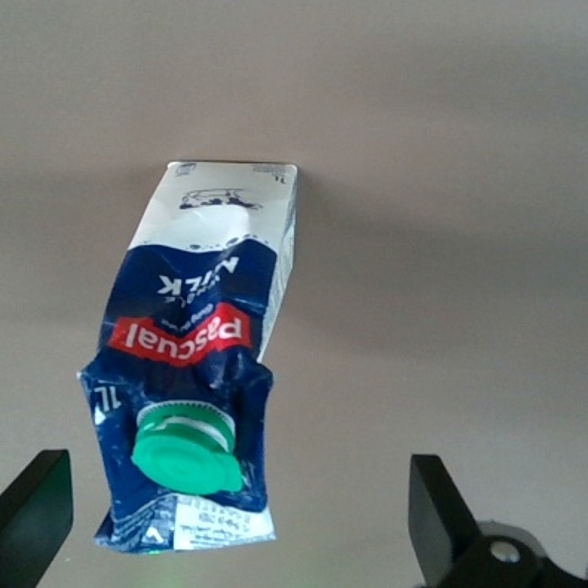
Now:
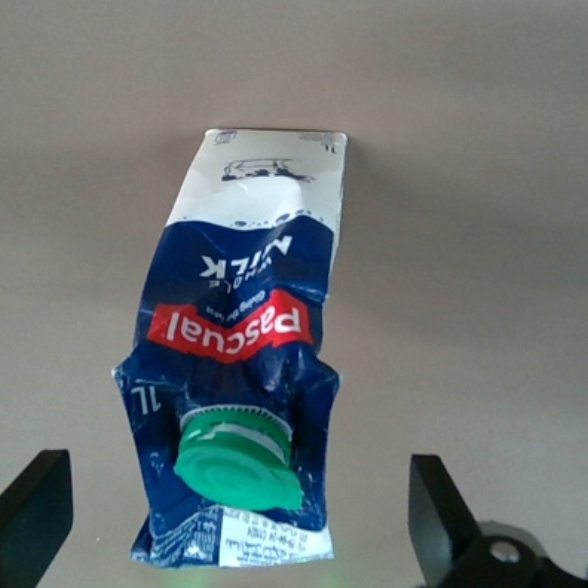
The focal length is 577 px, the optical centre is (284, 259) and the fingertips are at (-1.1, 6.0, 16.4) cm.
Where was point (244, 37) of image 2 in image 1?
[203, 80]
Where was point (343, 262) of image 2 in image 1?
[296, 282]
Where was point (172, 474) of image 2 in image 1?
[131, 464]
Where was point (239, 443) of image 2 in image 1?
[187, 432]
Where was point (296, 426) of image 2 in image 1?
[237, 419]
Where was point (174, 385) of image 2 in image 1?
[131, 385]
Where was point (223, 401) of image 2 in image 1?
[174, 398]
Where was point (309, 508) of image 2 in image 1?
[250, 491]
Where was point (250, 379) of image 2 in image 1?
[197, 379]
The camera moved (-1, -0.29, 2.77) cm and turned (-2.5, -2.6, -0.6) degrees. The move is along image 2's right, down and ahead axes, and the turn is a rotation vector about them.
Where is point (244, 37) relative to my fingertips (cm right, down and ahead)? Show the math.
In image 1: (203, 80)
Lens distortion: small
Without the rotation = (203, 80) rotated by (2.5, 2.6, 0.6) degrees = (231, 52)
Shift in y = 52 − 37 = 15 px
Pixels from centre = 52 − 259 = -207 px
Depth = (focal length × move down − pixels from centre × move ahead) ÷ shift = (577 × (-0.29) − (-207) × 2.77) ÷ 15 = (-167.33 − (-573.39)) ÷ 15 = 406.06 ÷ 15 = 27.1 cm
Right of the camera = (x − centre x) × depth ÷ focal length = (244 − 284) × 27.1 ÷ 577 = -1.9 cm
Down from the camera = (y − centre y) × depth ÷ focal length = (37 − 259) × 27.1 ÷ 577 = -10.4 cm
From the fingertips = (right, down, depth) − fingertips = (-1.9, -10.4, 27.1) − (-1.1, 6.0, 16.4) = (-0.8, -16.4, 10.7) cm
Between the fingers? no
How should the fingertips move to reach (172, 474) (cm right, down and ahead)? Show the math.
In image 1: (131, 464)
Lens distortion: small
Without the rotation = (131, 464) rotated by (2.5, 2.6, 0.6) degrees = (159, 433)
Shift in y = 433 − 474 = -41 px
Pixels from centre = 433 − 259 = 174 px
Depth = (focal length × move down − pixels from centre × move ahead) ÷ shift = (577 × (-0.29) − 174 × 2.77) ÷ (-41) = (-167.33 − 481.98) ÷ (-41) = -649.31 ÷ (-41) = 15.8 cm
Right of the camera = (x − centre x) × depth ÷ focal length = (172 − 284) × 15.8 ÷ 577 = -3.1 cm
Down from the camera = (y − centre y) × depth ÷ focal length = (474 − 259) × 15.8 ÷ 577 = 5.9 cm
From the fingertips = (right, down, depth) − fingertips = (-3.1, 5.9, 15.8) − (-1.1, 6.0, 16.4) = (-2.0, -0.1, -0.6) cm
Between the fingers? yes
